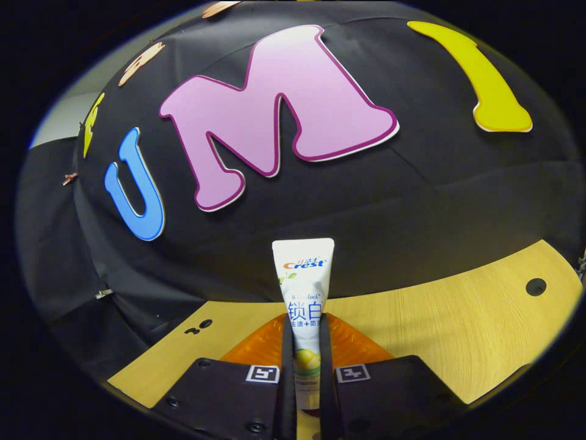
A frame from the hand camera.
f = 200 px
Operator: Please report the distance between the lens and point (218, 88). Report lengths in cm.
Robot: Approximately 23.3 cm.
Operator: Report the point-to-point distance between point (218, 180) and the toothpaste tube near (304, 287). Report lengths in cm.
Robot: Approximately 25.7 cm.
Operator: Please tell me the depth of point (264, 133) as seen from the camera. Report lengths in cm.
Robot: Approximately 25.6 cm.
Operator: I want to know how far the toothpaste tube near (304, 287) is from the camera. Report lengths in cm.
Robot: Approximately 13.1 cm.
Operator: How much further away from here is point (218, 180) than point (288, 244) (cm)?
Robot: Approximately 15.2 cm.
